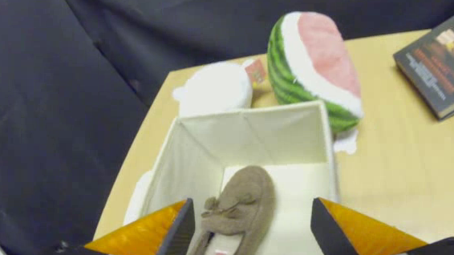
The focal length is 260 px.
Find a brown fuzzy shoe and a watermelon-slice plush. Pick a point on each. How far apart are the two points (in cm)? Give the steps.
Brown fuzzy shoe: pixel (239, 215), depth: about 30.1 cm
Watermelon-slice plush: pixel (310, 66), depth: about 38.8 cm
Gap across the image: about 25.2 cm
Depth gap = 38.8 - 30.1 = 8.7 cm
Total distance = sqrt(gap across the image^2 + depth gap^2) = sqrt(25.2^2 + 8.7^2) = 26.7 cm
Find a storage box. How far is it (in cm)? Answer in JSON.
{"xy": [274, 139], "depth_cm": 33.2}
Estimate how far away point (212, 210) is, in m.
0.321
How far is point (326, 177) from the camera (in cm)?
34.7
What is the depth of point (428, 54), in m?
0.417
